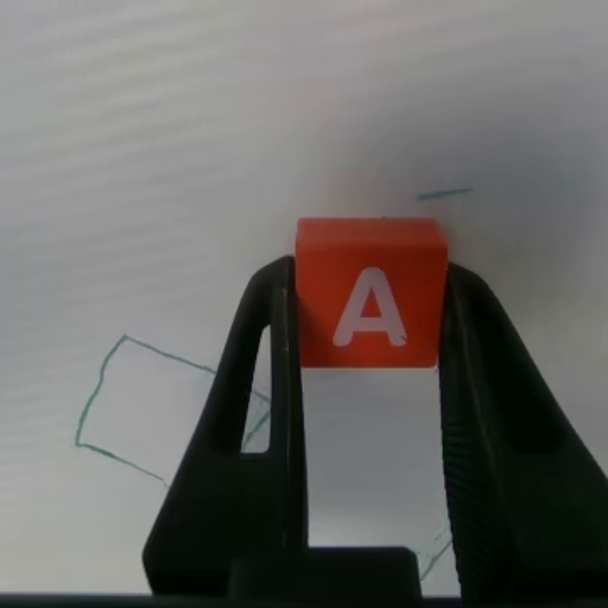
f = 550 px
(1) I'm about to grab the block seen at (369, 260). How wide is it?
A: 14 mm
B: 3 mm
C: 7 mm
D: 29 mm
Solution: D
